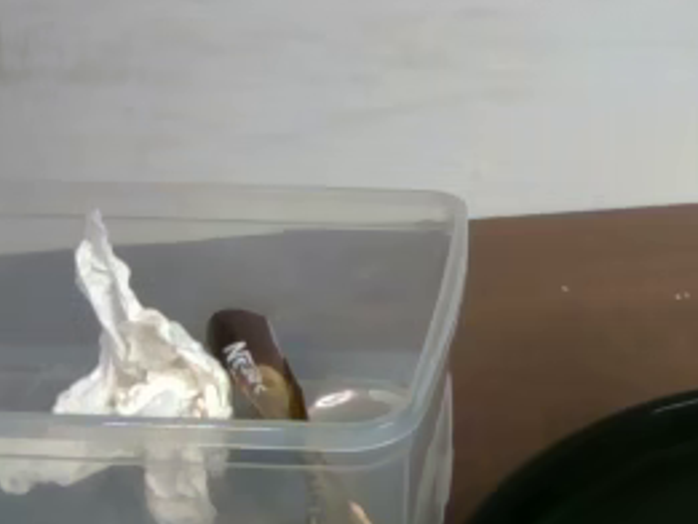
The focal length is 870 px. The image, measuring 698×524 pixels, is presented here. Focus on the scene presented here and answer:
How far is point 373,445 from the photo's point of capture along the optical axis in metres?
0.238

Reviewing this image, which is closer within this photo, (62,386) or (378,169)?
(62,386)

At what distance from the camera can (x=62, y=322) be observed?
0.471 m

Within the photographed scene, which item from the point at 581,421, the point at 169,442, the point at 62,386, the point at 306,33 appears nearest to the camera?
the point at 169,442

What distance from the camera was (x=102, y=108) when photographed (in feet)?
1.949

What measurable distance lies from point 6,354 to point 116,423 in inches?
9.98

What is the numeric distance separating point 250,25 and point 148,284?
20.8cm

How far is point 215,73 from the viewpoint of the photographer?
1.929ft

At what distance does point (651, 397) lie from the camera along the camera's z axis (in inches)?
16.40

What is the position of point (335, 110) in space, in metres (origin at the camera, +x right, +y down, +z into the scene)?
(-0.006, -0.100, 0.602)

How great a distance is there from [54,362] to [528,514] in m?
0.267

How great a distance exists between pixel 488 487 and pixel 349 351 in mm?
110

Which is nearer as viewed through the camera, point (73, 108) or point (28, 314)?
point (28, 314)

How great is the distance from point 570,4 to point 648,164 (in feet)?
0.435

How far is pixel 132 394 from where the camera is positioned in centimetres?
36.4

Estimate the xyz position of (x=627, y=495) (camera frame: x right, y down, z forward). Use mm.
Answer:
(117, 99, 348)

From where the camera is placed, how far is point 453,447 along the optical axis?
396 millimetres

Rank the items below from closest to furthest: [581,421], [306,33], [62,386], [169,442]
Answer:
[169,442] → [581,421] → [62,386] → [306,33]

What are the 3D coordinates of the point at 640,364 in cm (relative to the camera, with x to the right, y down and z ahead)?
(15.6, 5.5, 44.6)

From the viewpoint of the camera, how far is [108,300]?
0.377 meters

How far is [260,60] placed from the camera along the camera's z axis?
1.921 feet

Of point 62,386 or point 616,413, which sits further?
point 62,386

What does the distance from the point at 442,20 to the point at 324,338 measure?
0.250 meters
